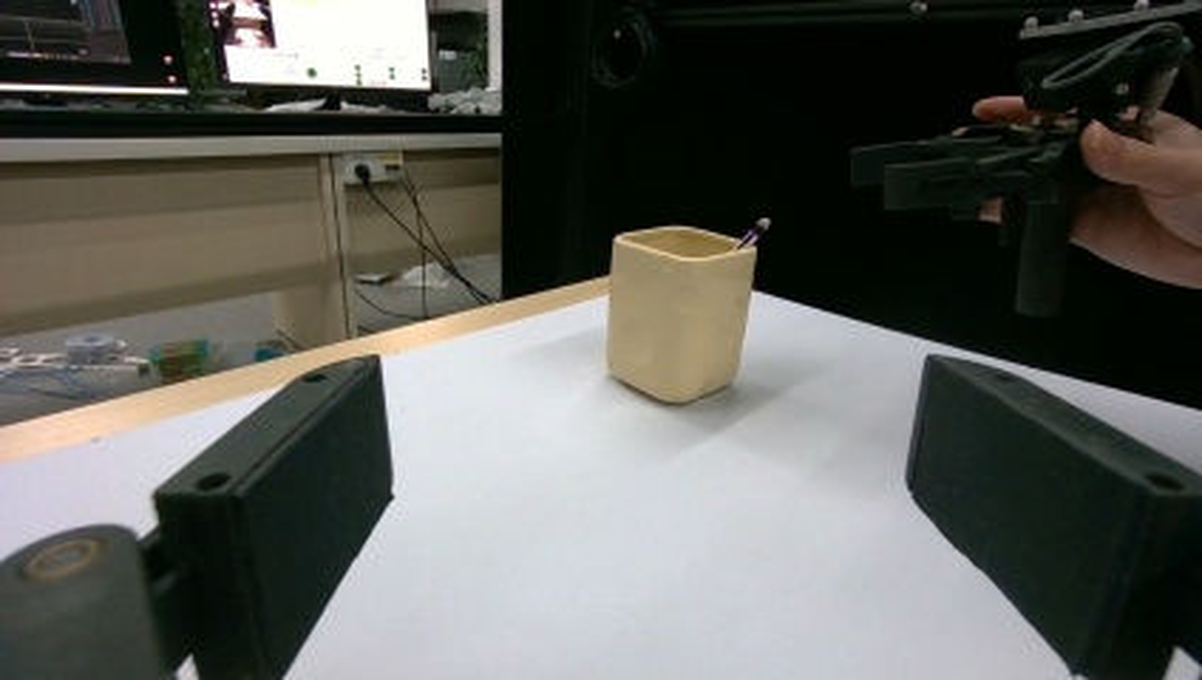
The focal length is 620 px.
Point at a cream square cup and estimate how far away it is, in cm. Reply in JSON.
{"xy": [681, 276], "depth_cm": 39.8}
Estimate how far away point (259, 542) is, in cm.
6.3
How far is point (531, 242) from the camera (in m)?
1.586
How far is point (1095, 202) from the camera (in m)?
0.350
